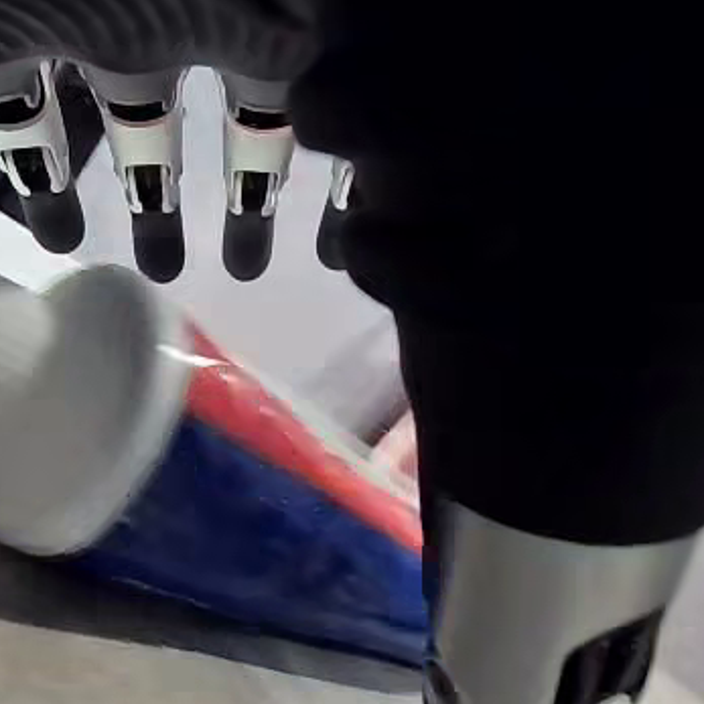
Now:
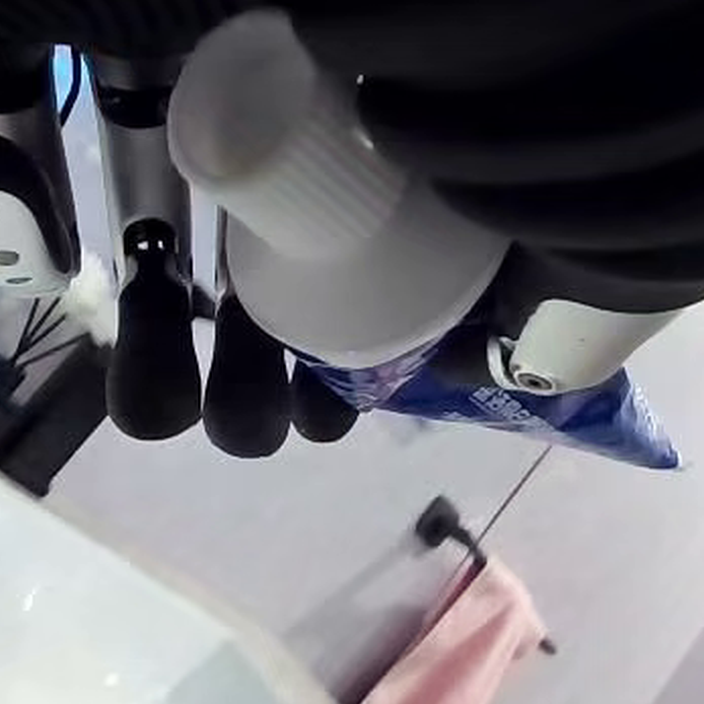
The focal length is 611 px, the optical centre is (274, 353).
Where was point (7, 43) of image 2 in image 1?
on the gripper
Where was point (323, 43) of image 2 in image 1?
on the gripper
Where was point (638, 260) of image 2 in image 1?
on the gripper
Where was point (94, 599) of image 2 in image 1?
hidden
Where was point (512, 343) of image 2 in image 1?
on the gripper
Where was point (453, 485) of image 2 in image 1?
hidden
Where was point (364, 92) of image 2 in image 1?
on the gripper
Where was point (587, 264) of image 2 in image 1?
on the gripper
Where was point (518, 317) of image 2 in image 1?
on the gripper
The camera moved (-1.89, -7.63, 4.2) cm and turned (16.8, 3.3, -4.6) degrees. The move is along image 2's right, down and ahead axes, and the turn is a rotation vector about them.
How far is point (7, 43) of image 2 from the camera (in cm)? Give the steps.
Match in image 1: it moves with the camera, so can't triangulate
Depth ~ 7.6 cm
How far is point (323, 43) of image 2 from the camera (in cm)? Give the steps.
Match in image 1: it moves with the camera, so can't triangulate
Depth ~ 5.6 cm
